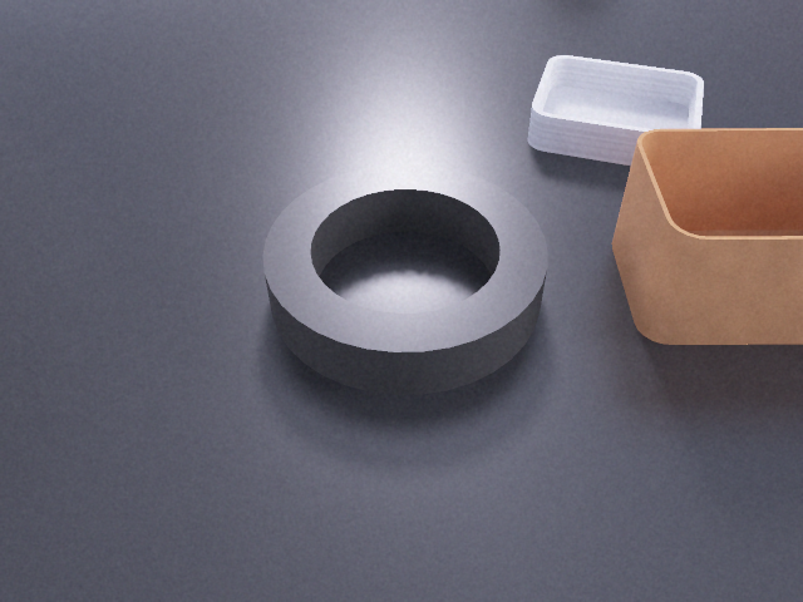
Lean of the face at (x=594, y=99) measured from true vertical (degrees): 90°
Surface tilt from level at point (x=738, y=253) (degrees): 90°
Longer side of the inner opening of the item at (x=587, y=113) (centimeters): 7.6 centimeters
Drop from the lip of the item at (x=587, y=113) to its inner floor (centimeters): 1.7 centimeters
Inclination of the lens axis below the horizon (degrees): 45°
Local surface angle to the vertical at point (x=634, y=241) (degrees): 0°
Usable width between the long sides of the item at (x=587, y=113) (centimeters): 6.1 centimeters
